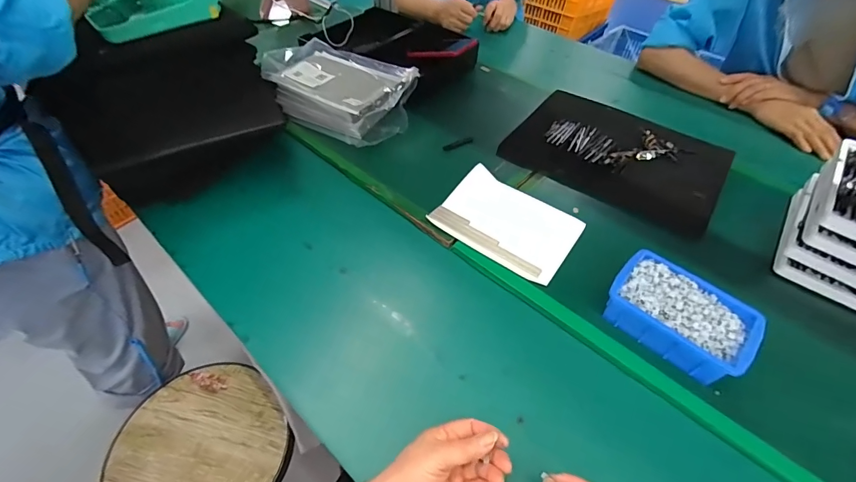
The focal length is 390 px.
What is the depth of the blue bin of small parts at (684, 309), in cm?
47.1
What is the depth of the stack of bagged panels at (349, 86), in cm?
76.0
